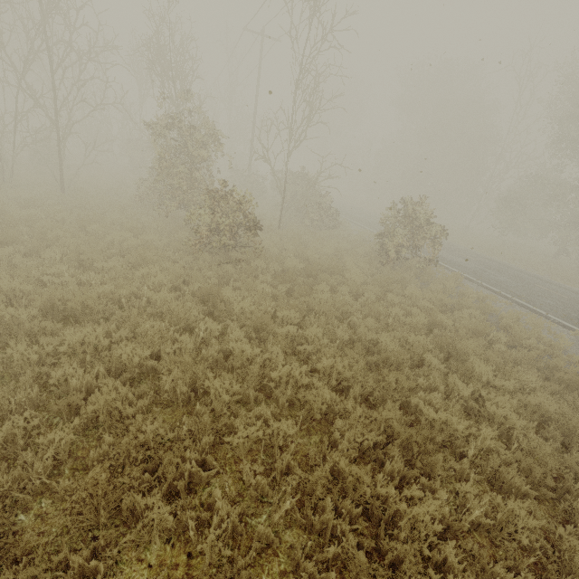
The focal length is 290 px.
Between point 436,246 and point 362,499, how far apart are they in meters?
12.3

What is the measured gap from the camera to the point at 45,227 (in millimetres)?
8945

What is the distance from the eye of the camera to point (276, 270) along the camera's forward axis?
10516 mm

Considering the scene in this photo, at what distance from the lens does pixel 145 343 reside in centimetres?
529

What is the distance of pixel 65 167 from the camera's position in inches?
813

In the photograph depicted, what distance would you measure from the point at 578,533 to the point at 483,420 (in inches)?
76.9

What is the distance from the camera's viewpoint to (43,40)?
12.0 m

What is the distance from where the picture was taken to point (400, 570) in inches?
121

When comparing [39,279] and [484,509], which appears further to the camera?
[39,279]

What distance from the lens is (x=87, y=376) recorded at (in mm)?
4320

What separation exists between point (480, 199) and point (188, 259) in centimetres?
2977

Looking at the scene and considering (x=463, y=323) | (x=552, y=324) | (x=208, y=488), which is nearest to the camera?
(x=208, y=488)

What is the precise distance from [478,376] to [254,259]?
7.22 meters

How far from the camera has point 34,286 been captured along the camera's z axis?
21.5ft

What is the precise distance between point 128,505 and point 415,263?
43.1 feet

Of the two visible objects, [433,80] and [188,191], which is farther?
[433,80]

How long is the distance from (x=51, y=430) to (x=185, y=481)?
2099 mm

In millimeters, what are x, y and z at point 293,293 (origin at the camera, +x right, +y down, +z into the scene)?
(119, 119, 8461)

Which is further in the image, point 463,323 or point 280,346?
point 463,323

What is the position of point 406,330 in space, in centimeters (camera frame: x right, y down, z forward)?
(317, 111, 783)

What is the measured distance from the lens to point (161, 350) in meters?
5.29

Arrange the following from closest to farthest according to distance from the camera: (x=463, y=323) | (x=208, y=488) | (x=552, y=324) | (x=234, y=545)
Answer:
(x=234, y=545) < (x=208, y=488) < (x=463, y=323) < (x=552, y=324)

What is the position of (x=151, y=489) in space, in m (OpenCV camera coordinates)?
(-1.66, 2.41, 3.48)
